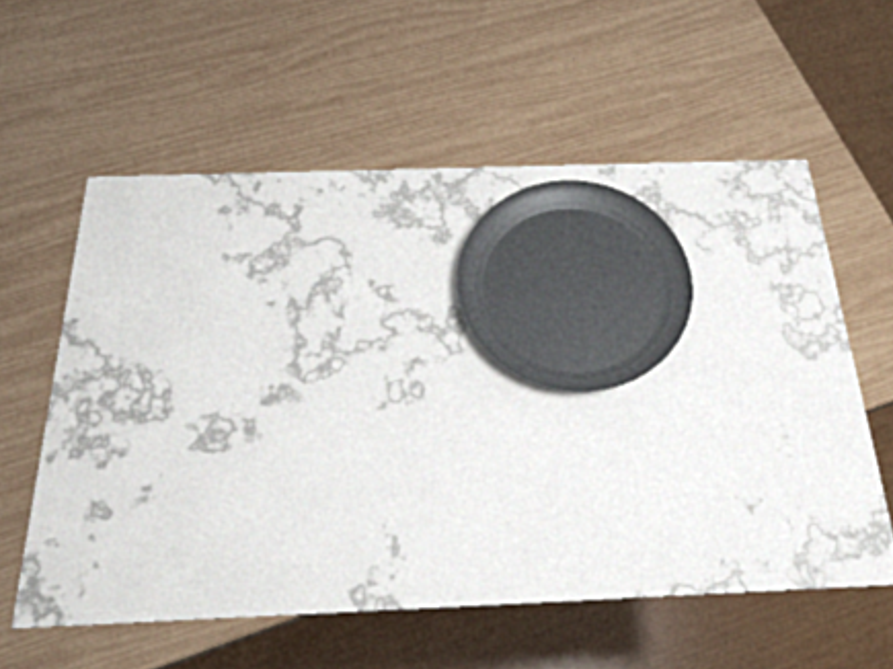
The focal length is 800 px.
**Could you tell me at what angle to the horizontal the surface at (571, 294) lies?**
0 degrees

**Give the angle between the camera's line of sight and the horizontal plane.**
67 degrees

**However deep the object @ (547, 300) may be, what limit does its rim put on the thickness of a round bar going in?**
8 inches

